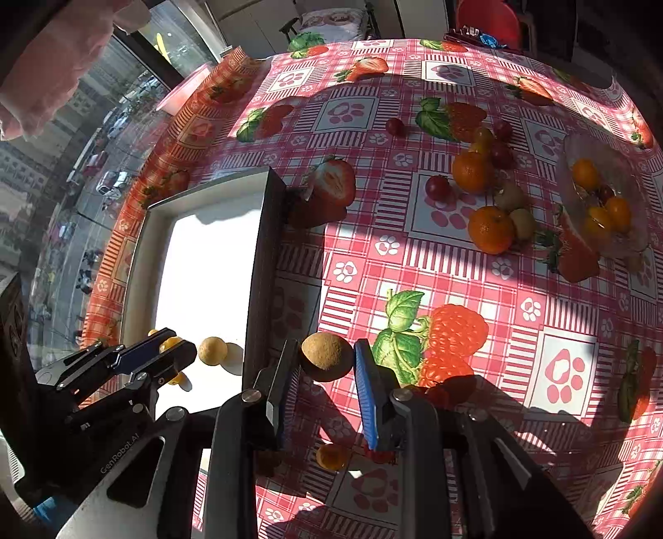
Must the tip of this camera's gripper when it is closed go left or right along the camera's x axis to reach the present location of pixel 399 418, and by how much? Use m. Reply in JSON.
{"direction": "right", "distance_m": 0.023}

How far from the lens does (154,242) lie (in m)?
0.29

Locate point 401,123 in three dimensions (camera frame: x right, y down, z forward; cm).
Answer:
(7.8, -16.2, 21.4)

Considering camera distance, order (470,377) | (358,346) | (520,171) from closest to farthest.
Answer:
1. (358,346)
2. (470,377)
3. (520,171)

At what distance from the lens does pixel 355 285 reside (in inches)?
7.93

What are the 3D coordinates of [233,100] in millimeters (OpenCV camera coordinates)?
(-169, -334, 357)

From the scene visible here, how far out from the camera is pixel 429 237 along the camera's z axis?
0.627 feet

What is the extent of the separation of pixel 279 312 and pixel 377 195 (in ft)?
0.44

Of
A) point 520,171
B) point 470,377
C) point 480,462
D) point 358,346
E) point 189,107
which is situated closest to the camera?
point 480,462

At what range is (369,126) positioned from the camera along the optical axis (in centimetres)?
24.2

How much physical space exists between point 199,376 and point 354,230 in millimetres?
207

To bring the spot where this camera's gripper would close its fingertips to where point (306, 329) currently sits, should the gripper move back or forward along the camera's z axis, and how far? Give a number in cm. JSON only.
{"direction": "forward", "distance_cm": 7.6}

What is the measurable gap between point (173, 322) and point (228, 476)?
0.26m

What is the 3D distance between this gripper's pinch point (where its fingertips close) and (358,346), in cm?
2.2

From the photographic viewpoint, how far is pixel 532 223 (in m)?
0.15

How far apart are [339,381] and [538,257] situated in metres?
0.19

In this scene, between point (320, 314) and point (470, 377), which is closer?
point (470, 377)

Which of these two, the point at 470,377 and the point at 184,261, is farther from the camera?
the point at 184,261

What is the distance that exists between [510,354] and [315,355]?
0.485ft

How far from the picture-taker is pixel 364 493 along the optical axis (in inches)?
5.96

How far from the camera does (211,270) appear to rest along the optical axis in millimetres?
250

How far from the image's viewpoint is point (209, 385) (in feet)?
0.71

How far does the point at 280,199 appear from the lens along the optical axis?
23.4cm

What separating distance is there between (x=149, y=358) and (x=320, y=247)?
170 millimetres

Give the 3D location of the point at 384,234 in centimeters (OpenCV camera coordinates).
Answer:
(4.9, -4.1, 20.5)

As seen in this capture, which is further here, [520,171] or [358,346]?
[520,171]

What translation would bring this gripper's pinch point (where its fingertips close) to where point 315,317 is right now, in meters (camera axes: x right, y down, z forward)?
(-0.009, -0.008, 0.076)
